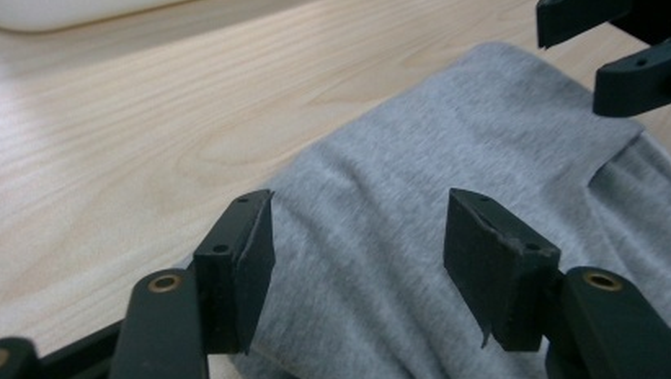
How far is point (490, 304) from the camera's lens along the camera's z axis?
0.07 metres

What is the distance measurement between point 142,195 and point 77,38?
0.12 meters

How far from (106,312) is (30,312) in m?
0.02

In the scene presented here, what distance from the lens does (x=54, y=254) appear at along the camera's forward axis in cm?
13.4

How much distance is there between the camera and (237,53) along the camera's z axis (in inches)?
8.82

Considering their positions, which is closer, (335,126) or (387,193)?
(387,193)

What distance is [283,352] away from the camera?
111 millimetres

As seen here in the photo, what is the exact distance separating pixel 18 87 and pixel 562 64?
1.249ft

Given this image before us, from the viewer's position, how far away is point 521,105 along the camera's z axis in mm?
178

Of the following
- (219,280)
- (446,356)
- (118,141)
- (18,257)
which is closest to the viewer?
(219,280)

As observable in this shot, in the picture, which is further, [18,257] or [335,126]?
[335,126]

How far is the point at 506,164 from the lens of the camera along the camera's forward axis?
157 mm

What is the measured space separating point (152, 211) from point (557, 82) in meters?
0.21

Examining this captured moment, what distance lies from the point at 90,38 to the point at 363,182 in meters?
0.19

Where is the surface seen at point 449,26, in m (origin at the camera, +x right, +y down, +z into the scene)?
(0.097, -0.138, 0.300)

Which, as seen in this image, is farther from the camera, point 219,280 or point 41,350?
point 41,350

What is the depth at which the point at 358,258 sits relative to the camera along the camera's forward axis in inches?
4.89

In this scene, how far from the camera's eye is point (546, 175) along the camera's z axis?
15.6 centimetres

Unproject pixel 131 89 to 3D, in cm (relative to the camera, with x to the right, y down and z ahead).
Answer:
(-11.0, -5.4, 18.9)

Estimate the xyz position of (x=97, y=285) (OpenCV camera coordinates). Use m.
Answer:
(-0.089, 0.036, 0.131)

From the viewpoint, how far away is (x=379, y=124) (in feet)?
0.55

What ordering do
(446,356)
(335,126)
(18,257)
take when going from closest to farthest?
(446,356), (18,257), (335,126)
